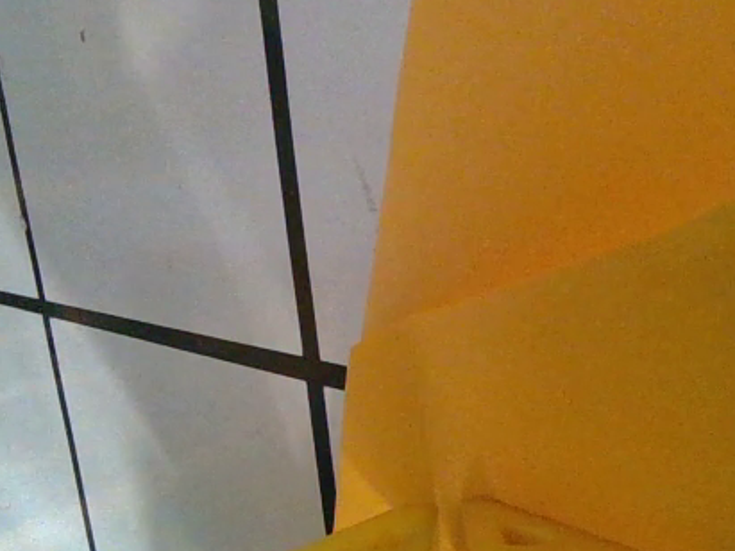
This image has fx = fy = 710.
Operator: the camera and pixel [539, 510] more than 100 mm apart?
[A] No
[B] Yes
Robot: A
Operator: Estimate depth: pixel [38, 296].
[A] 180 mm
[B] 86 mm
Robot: A
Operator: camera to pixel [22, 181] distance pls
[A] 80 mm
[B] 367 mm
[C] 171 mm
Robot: C
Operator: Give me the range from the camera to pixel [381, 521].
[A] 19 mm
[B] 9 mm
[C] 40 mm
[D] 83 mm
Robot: D
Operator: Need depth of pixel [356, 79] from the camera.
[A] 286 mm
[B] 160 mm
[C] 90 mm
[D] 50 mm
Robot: C
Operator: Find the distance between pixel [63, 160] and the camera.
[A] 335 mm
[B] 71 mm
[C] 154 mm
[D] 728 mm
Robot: C
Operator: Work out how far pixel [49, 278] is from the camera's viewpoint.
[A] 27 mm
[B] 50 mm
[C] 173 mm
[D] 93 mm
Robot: C
